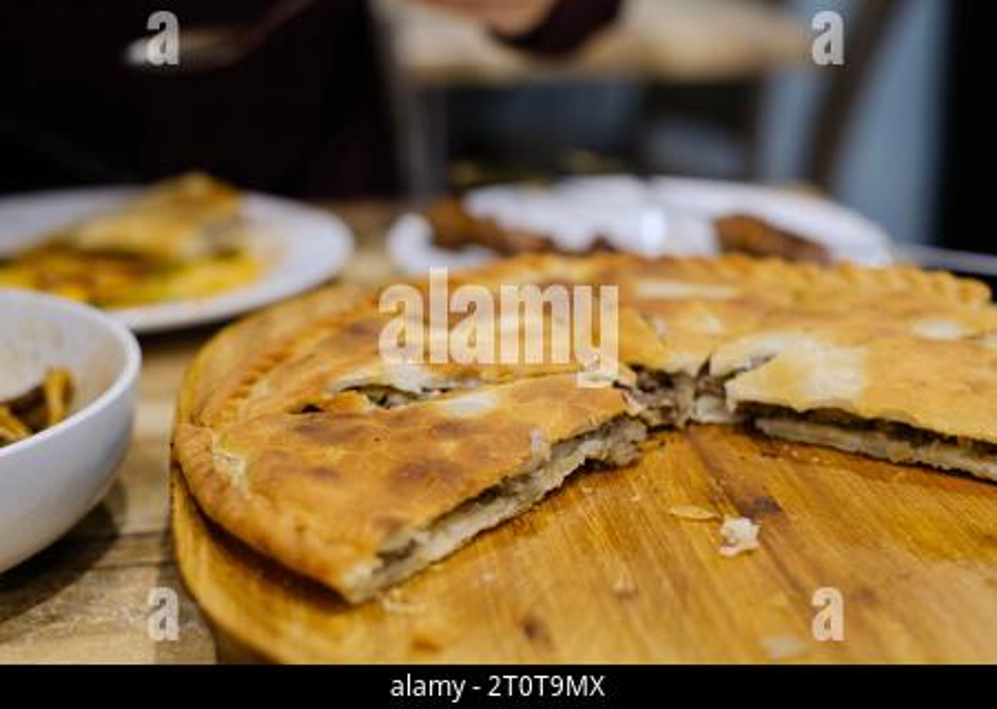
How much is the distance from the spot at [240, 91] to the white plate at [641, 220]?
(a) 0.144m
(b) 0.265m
b

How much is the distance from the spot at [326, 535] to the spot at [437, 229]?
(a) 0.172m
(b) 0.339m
b

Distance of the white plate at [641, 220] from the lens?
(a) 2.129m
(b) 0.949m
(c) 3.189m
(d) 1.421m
b

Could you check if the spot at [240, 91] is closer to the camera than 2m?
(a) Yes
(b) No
a

